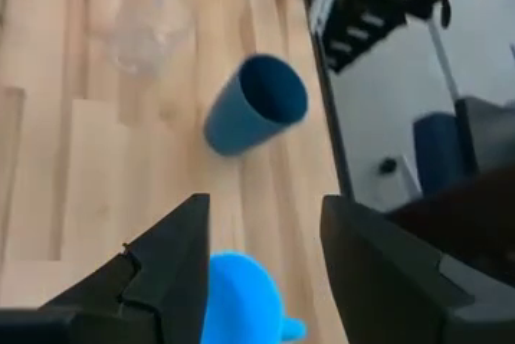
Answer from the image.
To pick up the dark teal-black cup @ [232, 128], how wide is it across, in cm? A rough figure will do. 6 cm
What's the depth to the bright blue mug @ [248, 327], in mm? 378 mm
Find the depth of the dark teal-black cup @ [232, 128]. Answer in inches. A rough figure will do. 18 in
